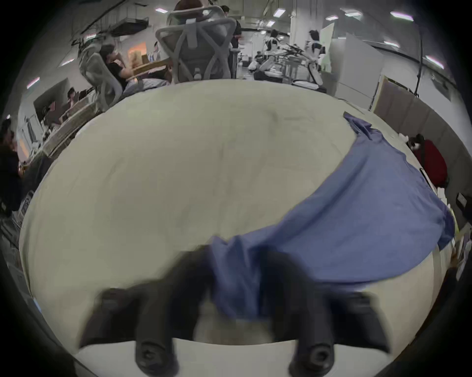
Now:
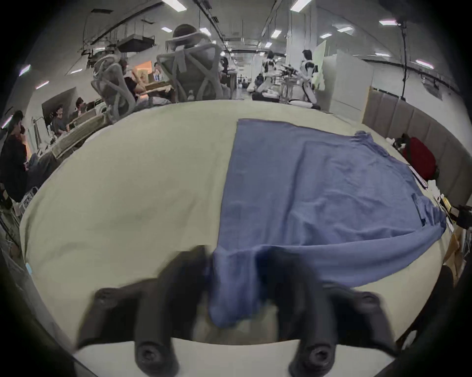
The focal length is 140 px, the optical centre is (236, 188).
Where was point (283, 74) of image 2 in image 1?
[287, 54]
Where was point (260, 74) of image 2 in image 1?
[260, 53]
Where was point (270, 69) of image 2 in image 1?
[274, 48]
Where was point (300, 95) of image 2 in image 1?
[305, 75]
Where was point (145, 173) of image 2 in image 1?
[132, 195]
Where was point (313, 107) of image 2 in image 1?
[318, 89]
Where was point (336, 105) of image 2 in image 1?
[343, 89]
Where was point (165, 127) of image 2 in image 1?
[159, 115]
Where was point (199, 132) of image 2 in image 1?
[202, 122]
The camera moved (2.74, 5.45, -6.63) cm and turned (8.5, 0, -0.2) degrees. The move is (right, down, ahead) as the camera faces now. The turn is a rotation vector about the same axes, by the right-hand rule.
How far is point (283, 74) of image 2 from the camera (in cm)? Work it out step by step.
In image 1: (287, 54)
Lens distortion: too large to triangulate
Depth ≈ 242.0 cm
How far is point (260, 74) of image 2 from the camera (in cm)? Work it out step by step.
In image 1: (260, 53)
Lens distortion: too large to triangulate
Depth ≈ 287.6 cm
